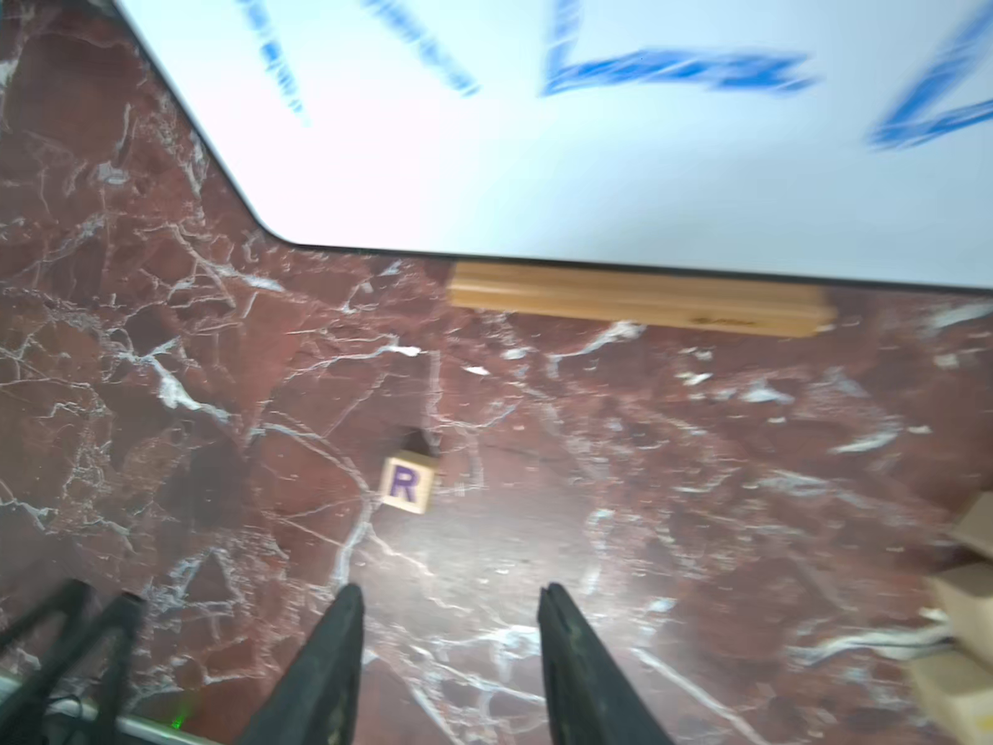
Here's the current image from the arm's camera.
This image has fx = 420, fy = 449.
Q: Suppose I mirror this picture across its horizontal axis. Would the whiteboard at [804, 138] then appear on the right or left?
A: right
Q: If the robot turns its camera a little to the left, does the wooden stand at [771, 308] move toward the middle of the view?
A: no
